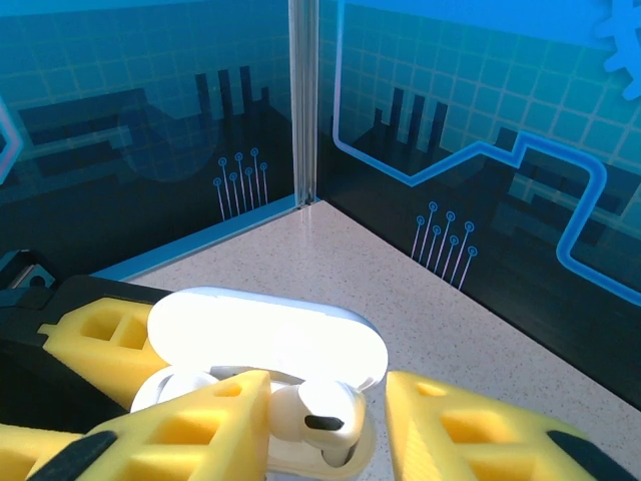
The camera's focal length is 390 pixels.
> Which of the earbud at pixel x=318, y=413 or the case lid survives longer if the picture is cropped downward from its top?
the earbud
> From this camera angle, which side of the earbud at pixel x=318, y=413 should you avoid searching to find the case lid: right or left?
right
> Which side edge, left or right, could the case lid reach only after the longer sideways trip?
right
